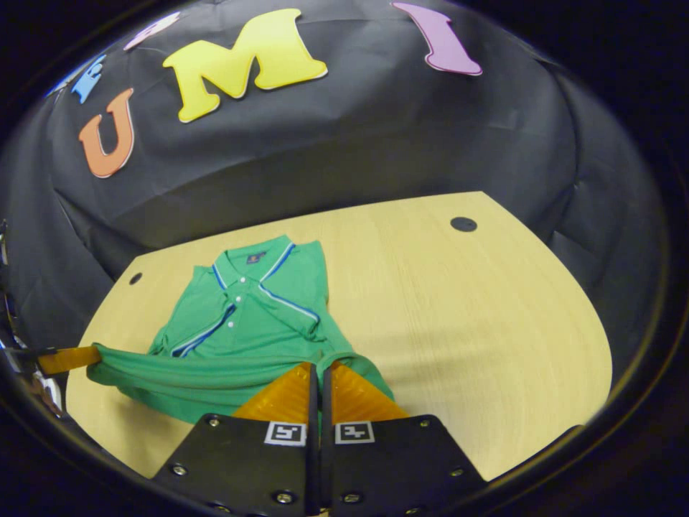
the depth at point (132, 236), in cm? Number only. 53.7
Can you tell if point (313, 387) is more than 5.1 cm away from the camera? yes
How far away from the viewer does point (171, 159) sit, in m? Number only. 0.402
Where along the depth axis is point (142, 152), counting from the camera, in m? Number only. 0.374
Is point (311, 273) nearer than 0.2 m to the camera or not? no
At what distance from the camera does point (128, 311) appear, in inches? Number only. 14.2
